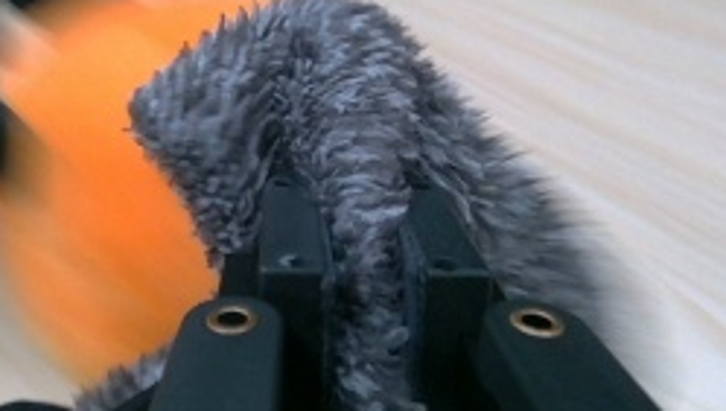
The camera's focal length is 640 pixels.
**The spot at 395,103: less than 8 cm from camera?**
no

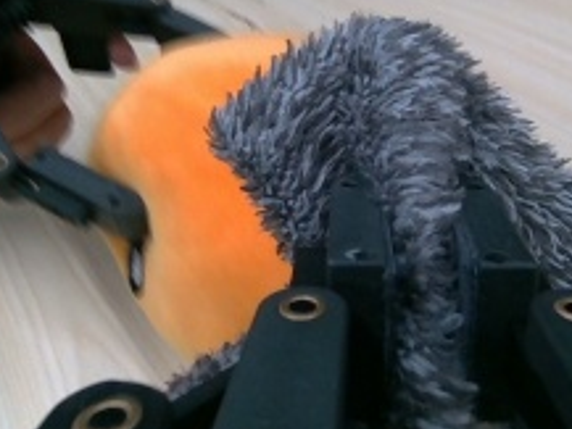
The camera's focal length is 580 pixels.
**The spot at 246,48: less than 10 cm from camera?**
no

